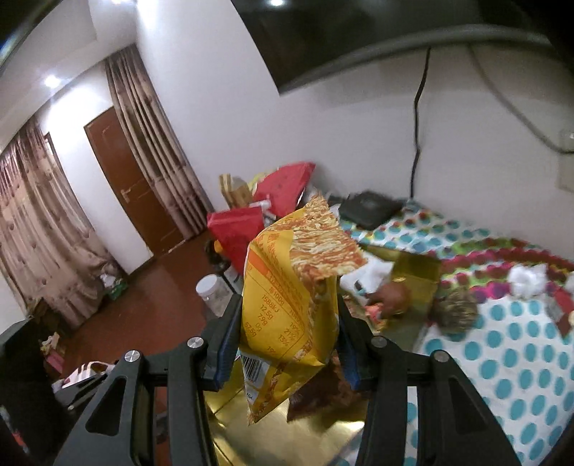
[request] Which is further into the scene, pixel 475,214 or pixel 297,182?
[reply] Pixel 297,182.
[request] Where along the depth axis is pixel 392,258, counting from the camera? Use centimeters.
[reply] 27.7cm.
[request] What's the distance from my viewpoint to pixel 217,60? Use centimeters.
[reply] 61.0cm.
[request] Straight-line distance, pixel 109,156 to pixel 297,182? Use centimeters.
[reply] 255.6cm.
